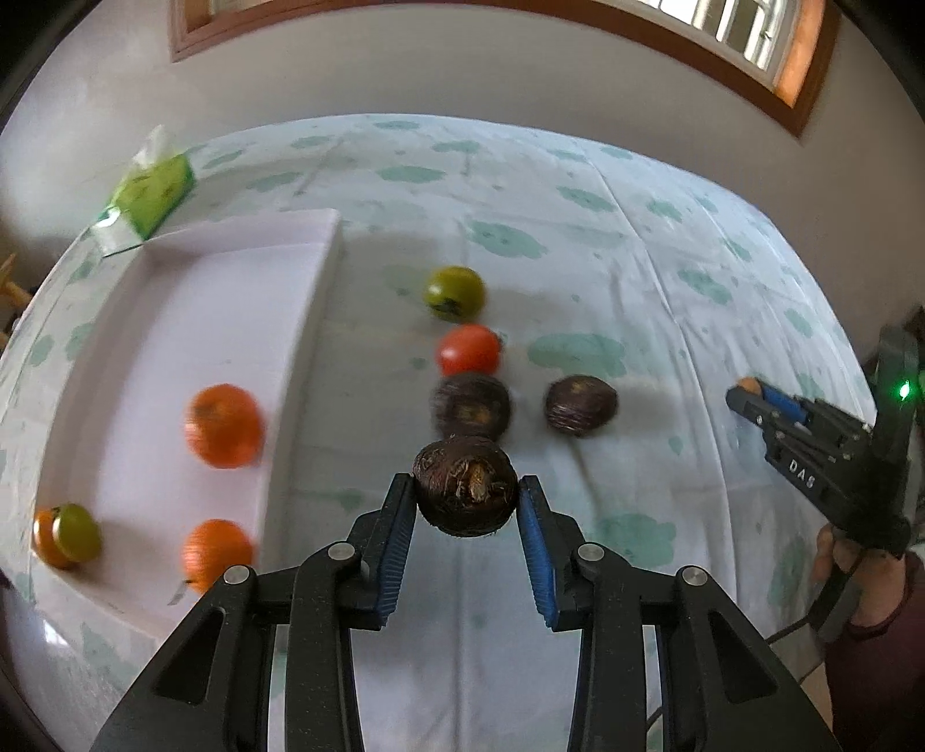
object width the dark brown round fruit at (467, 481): 3.4 centimetres
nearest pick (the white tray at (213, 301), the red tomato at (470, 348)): the red tomato
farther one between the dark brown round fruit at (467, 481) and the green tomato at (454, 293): the green tomato
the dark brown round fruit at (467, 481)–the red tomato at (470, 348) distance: 8.5 centimetres
